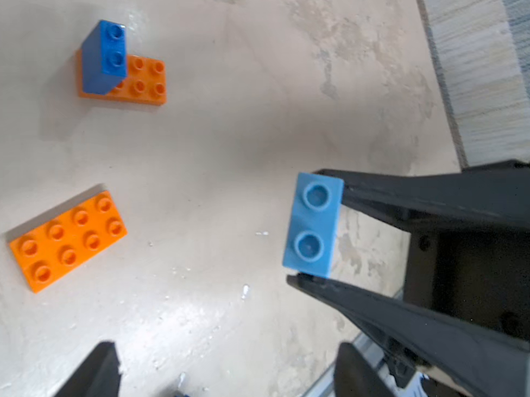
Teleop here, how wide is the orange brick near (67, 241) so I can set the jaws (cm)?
3.2 centimeters

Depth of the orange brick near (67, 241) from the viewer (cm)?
22.5 centimeters

